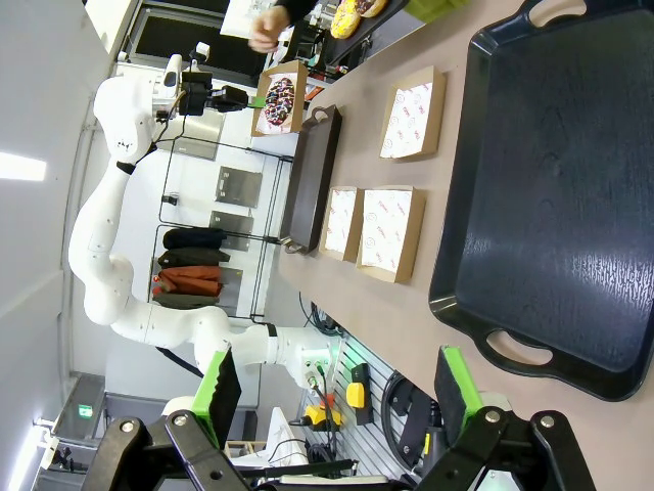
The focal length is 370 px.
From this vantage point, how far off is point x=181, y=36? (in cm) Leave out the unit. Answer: 357.4
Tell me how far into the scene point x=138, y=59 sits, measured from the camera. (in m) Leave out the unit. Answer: 3.430
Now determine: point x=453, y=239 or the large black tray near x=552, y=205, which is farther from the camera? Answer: point x=453, y=239
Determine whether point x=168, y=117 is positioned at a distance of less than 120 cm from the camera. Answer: Yes
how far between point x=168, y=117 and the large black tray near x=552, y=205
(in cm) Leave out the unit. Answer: 66.6
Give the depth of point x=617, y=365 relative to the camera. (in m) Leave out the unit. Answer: 0.234
